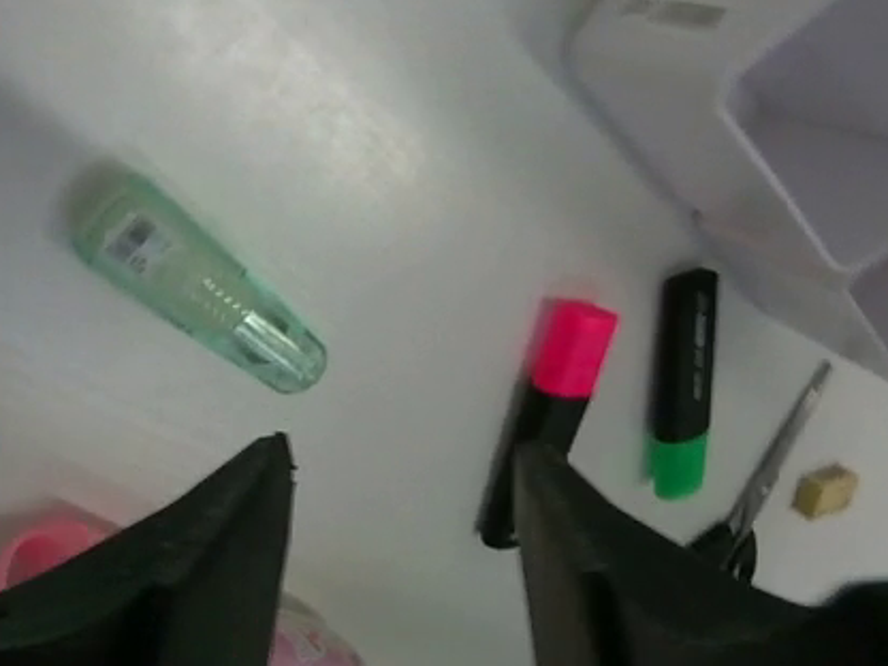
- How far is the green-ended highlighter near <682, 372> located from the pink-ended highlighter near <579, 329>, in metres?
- About 0.06 m apart.
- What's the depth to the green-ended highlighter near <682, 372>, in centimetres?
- The green-ended highlighter near <682, 372> sits about 34 cm away.
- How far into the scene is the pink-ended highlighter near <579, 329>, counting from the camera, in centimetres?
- That's 30 cm.
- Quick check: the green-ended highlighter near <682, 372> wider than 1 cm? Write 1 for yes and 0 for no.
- 1
